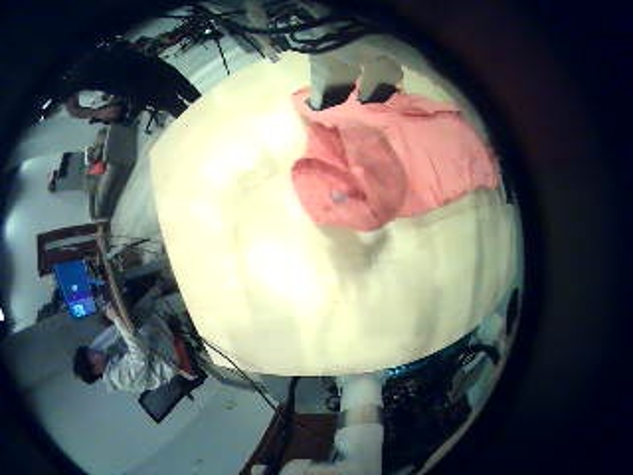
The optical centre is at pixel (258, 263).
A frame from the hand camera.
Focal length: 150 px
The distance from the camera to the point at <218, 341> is 38 cm.
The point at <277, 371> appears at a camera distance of 32 cm.
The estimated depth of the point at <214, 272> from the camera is 33 cm.
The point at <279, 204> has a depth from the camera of 23 cm.
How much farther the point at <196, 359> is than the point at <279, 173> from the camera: 93 cm.
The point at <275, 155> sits 21 cm from the camera.
